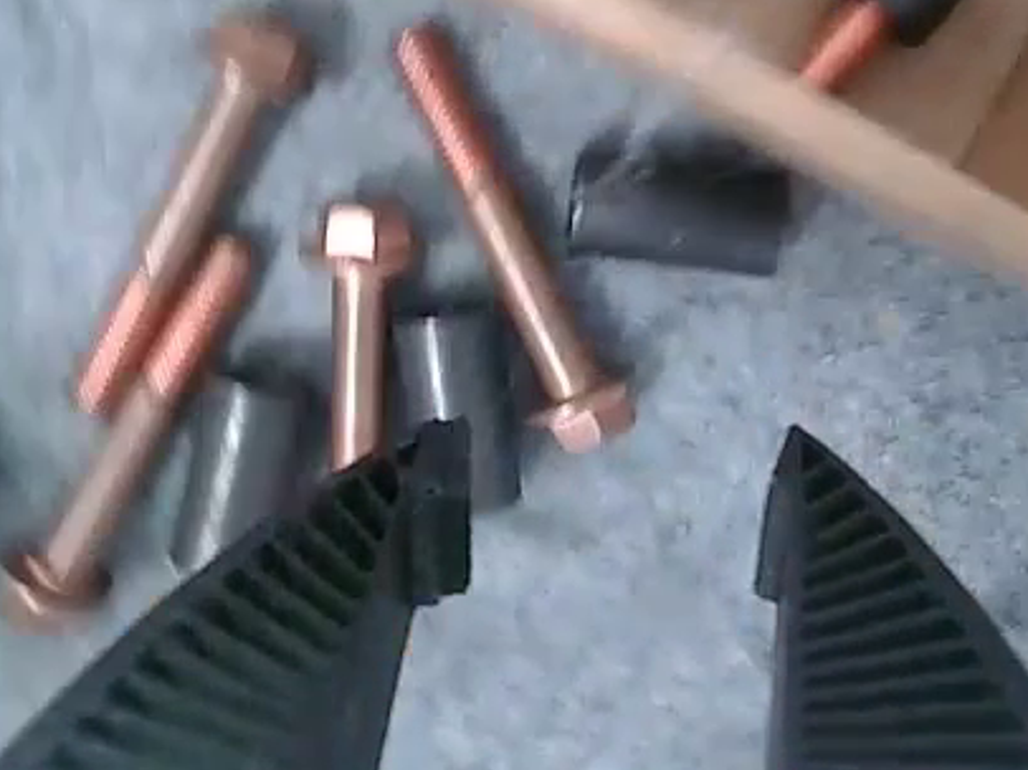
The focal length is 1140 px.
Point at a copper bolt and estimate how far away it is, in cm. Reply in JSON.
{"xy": [593, 409], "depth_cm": 18.4}
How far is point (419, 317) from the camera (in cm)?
18.5
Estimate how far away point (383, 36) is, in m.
0.191
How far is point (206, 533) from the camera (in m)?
0.186
